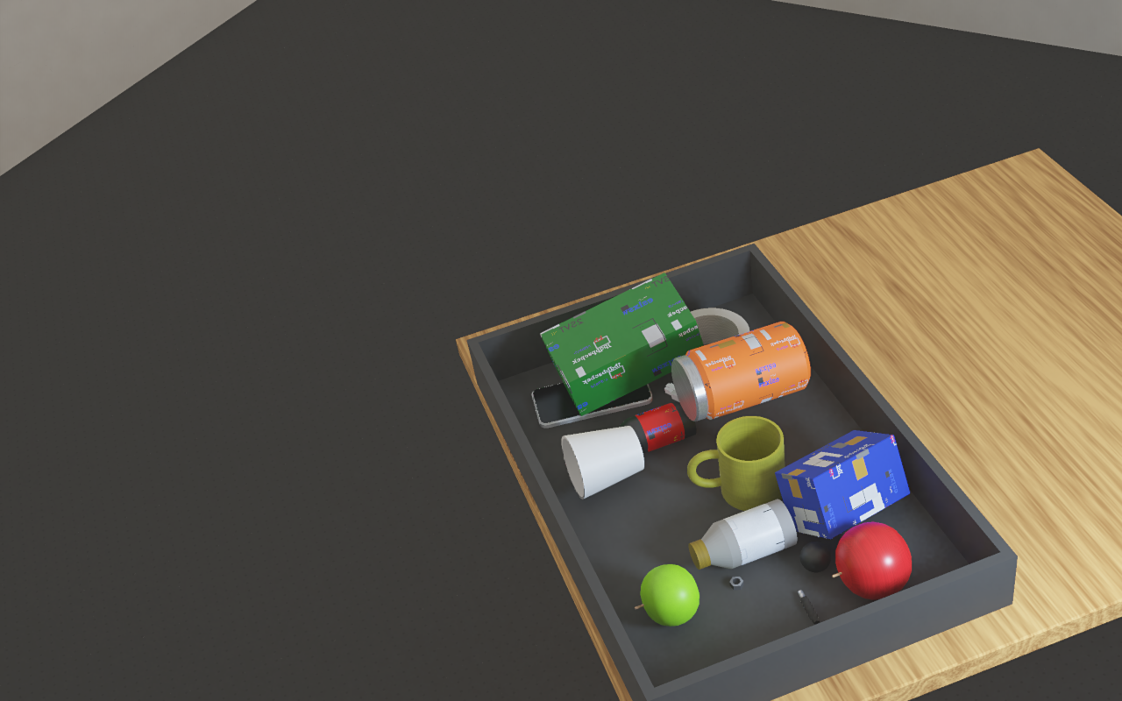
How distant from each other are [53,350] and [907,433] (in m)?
2.30

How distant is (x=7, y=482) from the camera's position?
9.599ft

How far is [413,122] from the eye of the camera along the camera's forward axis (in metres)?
3.80

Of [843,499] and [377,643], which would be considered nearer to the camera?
[843,499]

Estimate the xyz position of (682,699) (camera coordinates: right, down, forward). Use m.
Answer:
(0.116, 0.335, 1.353)

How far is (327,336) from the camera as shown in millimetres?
3148

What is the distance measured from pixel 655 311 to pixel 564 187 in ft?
5.87

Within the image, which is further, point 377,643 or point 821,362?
point 377,643

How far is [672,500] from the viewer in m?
1.62

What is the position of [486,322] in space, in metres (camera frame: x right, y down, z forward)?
(-0.163, -0.063, 3.106)

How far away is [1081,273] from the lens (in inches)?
72.02

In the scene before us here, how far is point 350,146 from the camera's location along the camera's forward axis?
147.70 inches

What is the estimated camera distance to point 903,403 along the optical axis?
1695 mm

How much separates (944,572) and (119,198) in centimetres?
279.4

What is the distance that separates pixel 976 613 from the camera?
144.0cm

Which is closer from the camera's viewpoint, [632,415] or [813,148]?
[632,415]

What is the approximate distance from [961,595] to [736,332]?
486 millimetres

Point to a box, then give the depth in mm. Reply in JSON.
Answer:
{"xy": [621, 343], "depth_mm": 1691}
